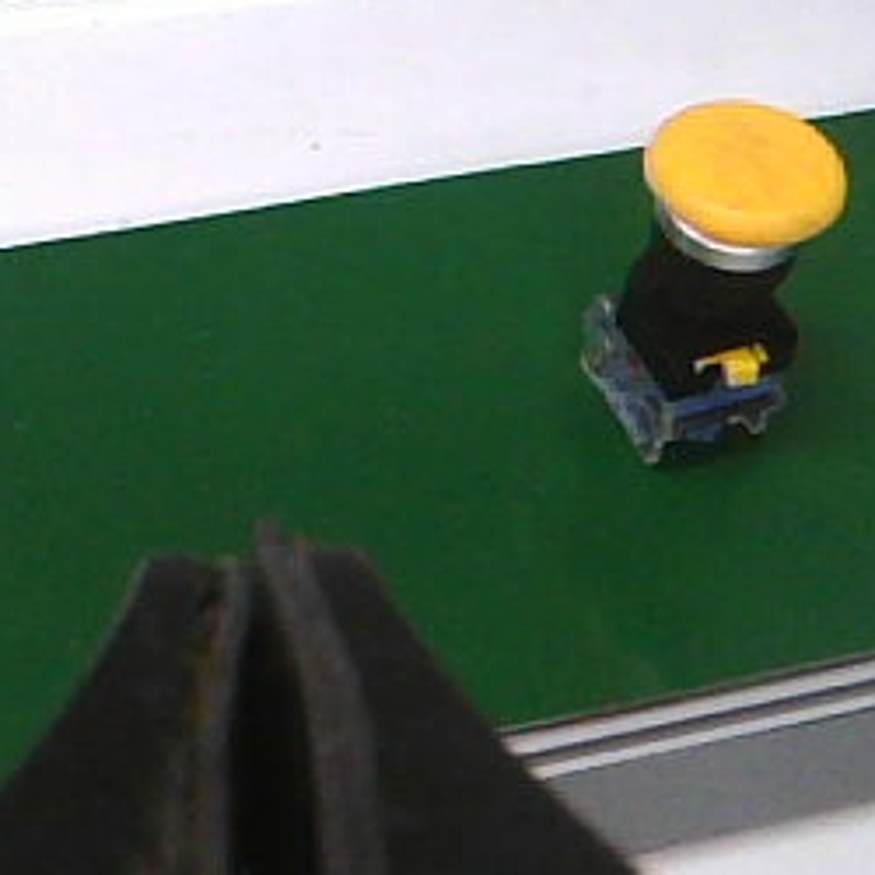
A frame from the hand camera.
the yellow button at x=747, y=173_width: 4 cm
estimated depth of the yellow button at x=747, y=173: 32 cm
